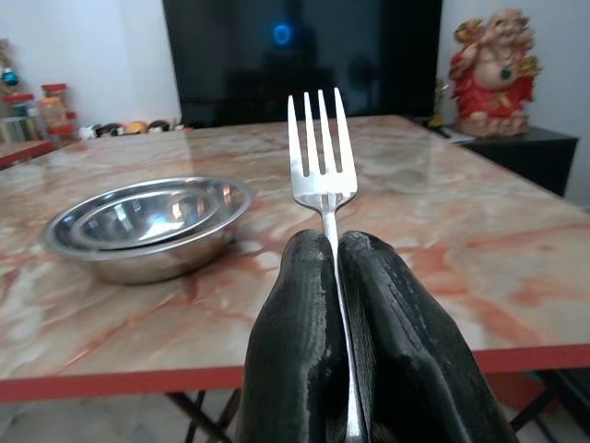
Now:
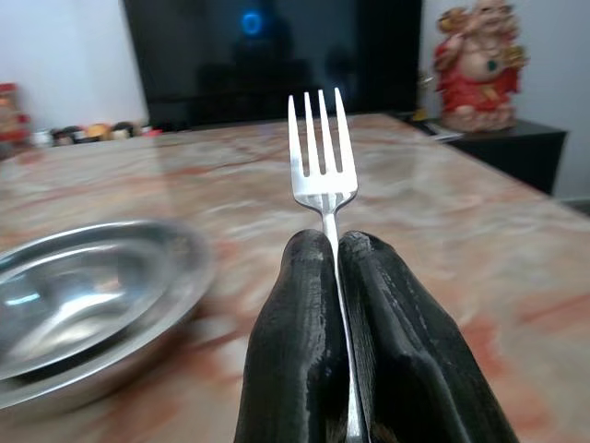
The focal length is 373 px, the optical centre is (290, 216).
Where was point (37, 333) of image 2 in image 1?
[132, 239]
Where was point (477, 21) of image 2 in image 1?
[491, 33]
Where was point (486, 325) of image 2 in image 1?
[445, 250]
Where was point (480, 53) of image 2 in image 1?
[495, 62]
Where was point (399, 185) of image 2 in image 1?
[400, 167]
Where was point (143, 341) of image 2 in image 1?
[210, 231]
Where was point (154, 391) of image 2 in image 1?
[211, 275]
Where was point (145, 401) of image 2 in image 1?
[205, 280]
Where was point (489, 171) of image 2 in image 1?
[478, 159]
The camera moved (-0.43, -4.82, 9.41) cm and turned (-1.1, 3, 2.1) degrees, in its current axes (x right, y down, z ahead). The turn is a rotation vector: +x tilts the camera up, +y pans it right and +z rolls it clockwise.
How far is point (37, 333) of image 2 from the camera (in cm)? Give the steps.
In image 1: (132, 239)
Lens distortion: small
Corrected for the turn = (132, 239) rotated by (1.1, -3, -2.1) degrees = (109, 239)
Disparity in y = 239 - 333 = -94 px
Pixels from centre = 239 - 216 = 23 px
Depth = (focal length * move down - pixels from centre * move ahead) / disparity = (373 * (-4.82) - 23 * 9.41) / (-94) = (-1797.86 - 216.43) / (-94) = -2014.29 / (-94) = 21.4 cm
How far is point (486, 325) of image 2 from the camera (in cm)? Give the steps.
In image 1: (445, 250)
Lens distortion: small
Corrected for the turn = (445, 250) rotated by (1.1, -3, -2.1) degrees = (423, 237)
Disparity in y = 237 - 325 = -88 px
Pixels from centre = 237 - 216 = 21 px
Depth = (focal length * move down - pixels from centre * move ahead) / disparity = (373 * (-4.82) - 21 * 9.41) / (-88) = (-1797.86 - 197.61) / (-88) = -1995.47 / (-88) = 22.7 cm
